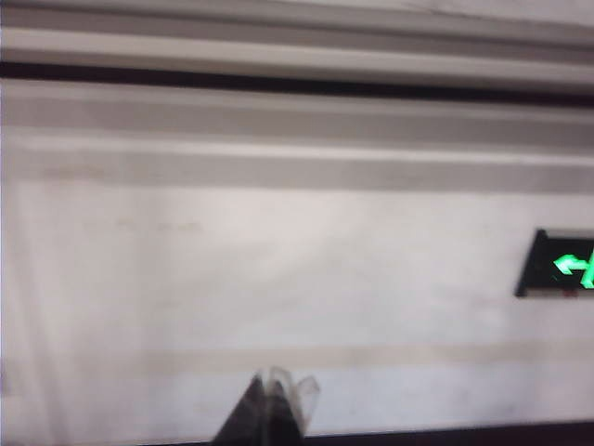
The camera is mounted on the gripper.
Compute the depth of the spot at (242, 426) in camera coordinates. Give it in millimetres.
183

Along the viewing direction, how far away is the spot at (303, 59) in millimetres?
356

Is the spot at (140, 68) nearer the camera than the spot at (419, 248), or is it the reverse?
spot at (140, 68)

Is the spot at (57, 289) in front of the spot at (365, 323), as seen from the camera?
Yes

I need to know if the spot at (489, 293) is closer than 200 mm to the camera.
No

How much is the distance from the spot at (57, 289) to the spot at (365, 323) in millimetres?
360

